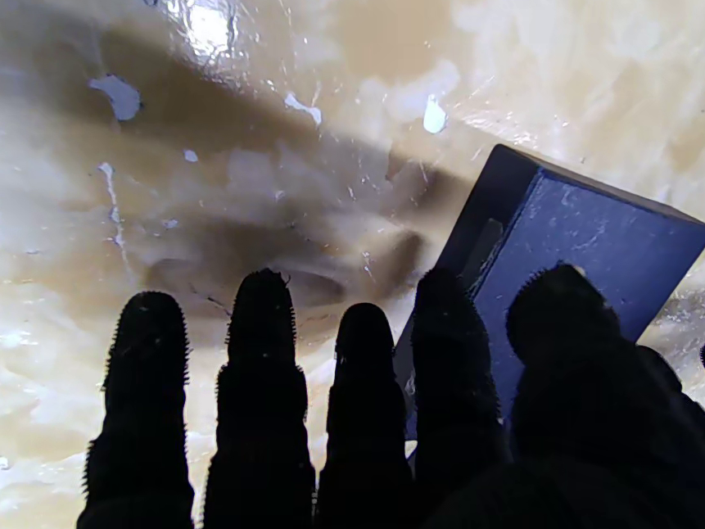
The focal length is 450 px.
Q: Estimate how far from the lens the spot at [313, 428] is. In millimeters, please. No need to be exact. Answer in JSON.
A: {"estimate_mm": 212}
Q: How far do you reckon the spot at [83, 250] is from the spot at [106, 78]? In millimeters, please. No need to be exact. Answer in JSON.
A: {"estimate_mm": 49}
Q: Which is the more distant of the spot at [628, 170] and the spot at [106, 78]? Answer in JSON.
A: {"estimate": "spot at [628, 170]"}
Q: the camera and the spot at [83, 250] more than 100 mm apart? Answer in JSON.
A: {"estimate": true}
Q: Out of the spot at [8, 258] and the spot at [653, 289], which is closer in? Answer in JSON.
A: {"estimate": "spot at [8, 258]"}
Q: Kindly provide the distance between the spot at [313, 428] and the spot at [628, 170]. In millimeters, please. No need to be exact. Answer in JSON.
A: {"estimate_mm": 187}
